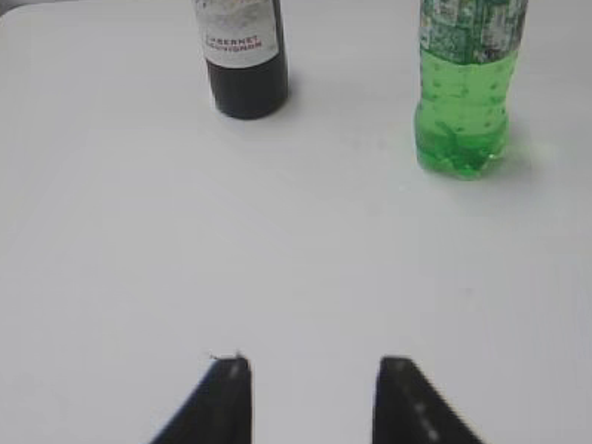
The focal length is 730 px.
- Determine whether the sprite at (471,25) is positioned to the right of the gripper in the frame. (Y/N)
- Y.
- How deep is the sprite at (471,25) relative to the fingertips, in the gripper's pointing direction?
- About 312 millimeters.
